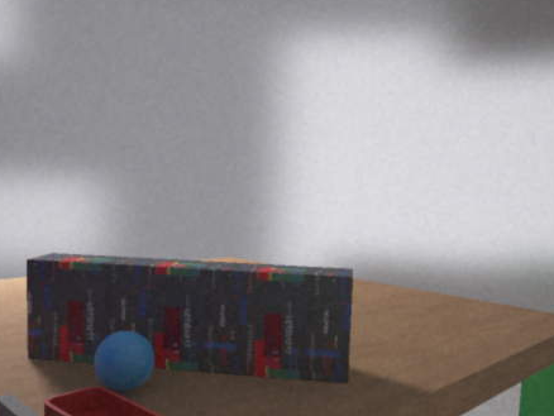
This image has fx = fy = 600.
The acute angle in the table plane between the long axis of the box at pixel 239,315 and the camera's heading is 83°.
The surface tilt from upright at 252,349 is 0°.
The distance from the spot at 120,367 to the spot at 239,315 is 9.5 centimeters.
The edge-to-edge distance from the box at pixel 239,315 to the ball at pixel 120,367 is 2.6 centimeters.
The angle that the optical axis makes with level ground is 3°.
